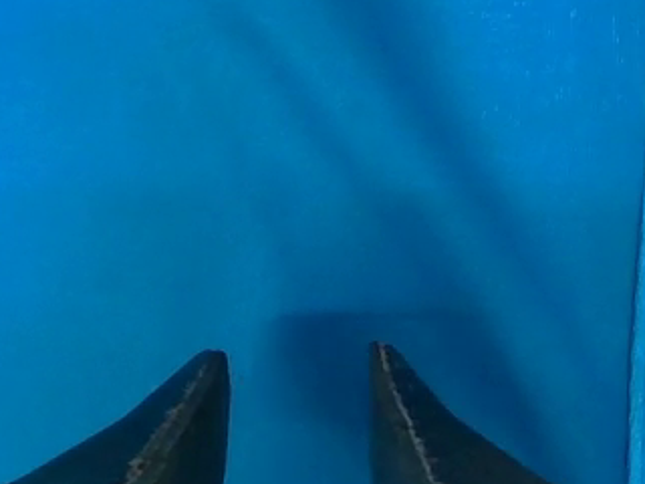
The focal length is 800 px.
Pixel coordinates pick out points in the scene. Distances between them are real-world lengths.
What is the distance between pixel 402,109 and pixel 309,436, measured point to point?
7.2 cm

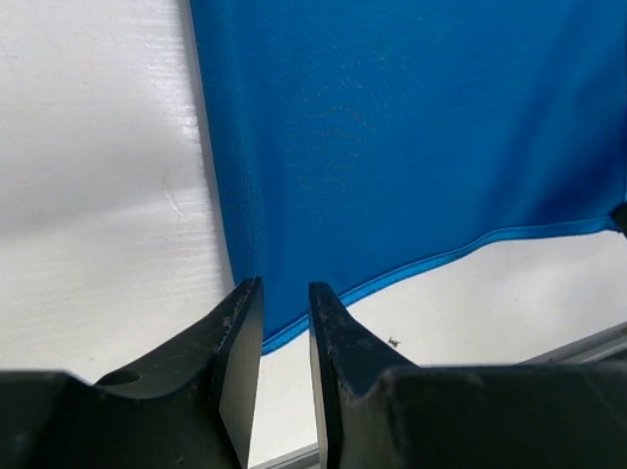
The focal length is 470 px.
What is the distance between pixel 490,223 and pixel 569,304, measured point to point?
17.5 cm

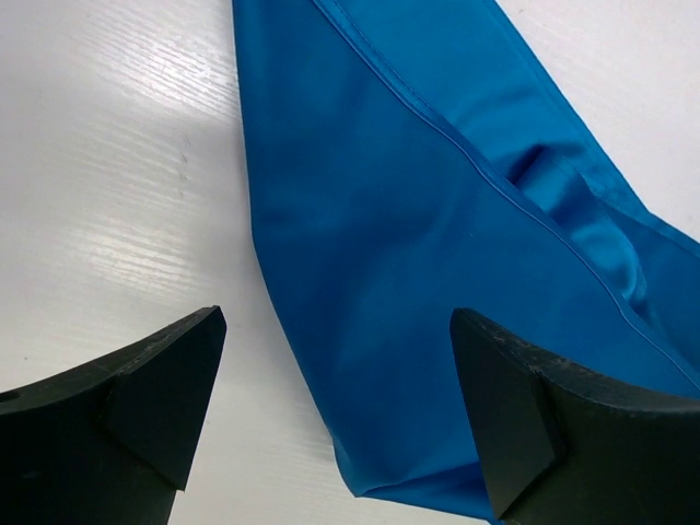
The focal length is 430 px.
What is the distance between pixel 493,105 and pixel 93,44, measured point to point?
18.4 cm

